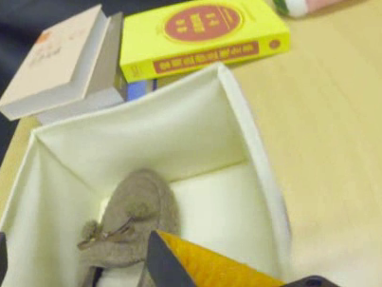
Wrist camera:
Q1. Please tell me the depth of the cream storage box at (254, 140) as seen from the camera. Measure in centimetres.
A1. 18.3 cm

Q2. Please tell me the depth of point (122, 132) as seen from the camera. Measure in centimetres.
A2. 27.5 cm

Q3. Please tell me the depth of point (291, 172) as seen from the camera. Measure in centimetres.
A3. 33.3 cm

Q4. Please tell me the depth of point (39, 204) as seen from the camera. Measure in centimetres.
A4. 25.1 cm

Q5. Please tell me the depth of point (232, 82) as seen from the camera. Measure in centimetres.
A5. 21.7 cm

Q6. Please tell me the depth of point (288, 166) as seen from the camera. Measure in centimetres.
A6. 33.9 cm

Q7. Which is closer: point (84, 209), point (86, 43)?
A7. Point (84, 209)

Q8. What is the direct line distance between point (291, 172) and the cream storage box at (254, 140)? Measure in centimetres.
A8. 17.3 cm

